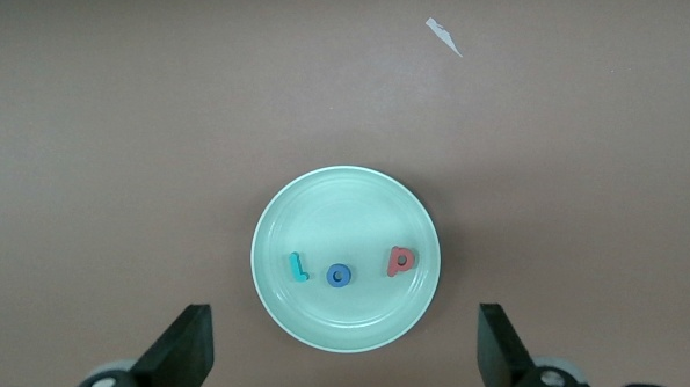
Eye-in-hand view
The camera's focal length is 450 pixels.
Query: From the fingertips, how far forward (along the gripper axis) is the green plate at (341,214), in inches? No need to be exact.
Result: Roughly 13 inches
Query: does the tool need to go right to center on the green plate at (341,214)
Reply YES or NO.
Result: NO
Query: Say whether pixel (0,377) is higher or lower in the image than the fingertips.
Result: Lower
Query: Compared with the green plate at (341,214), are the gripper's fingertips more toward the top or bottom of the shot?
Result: Bottom
